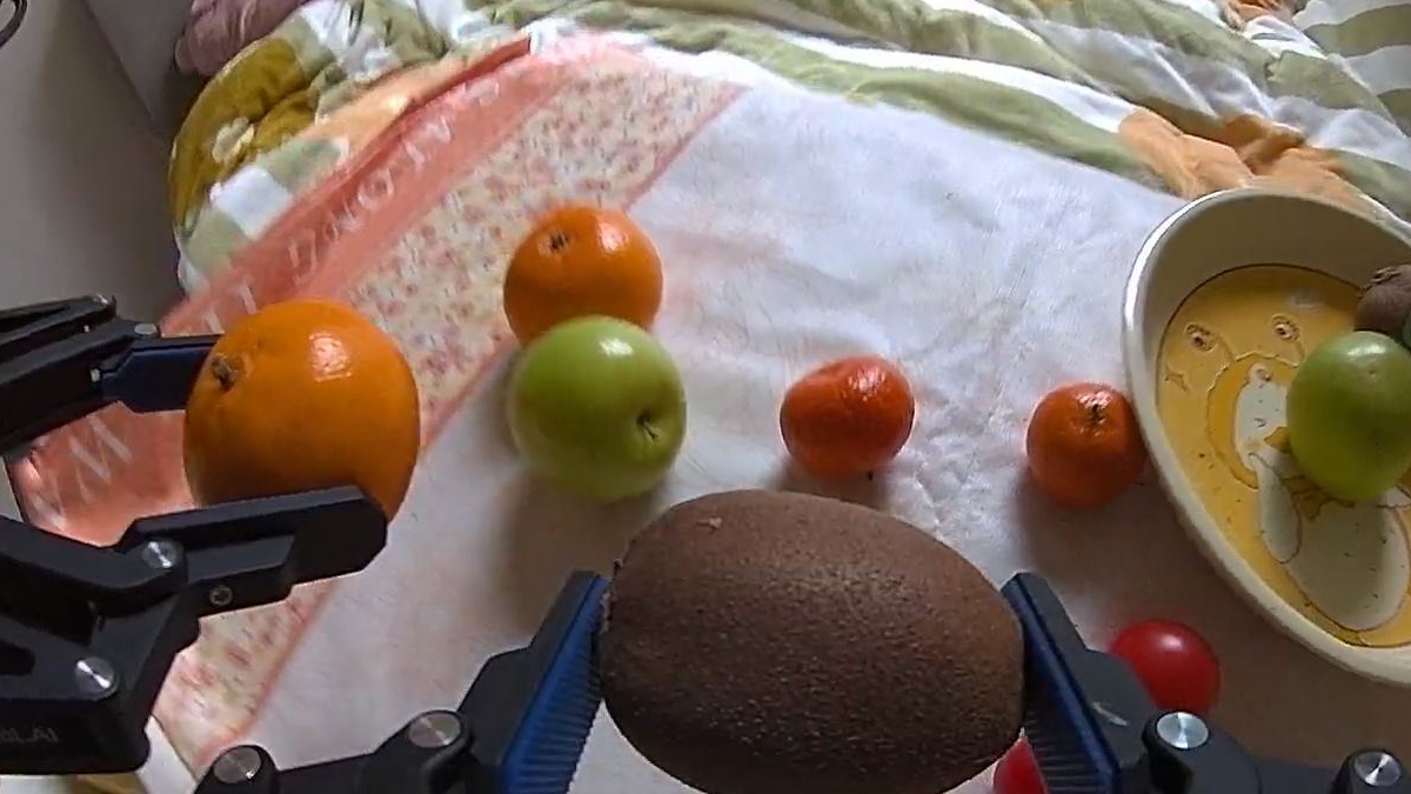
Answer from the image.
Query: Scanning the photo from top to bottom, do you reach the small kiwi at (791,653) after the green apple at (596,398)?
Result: yes
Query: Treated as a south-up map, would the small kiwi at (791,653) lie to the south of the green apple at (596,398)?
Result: no
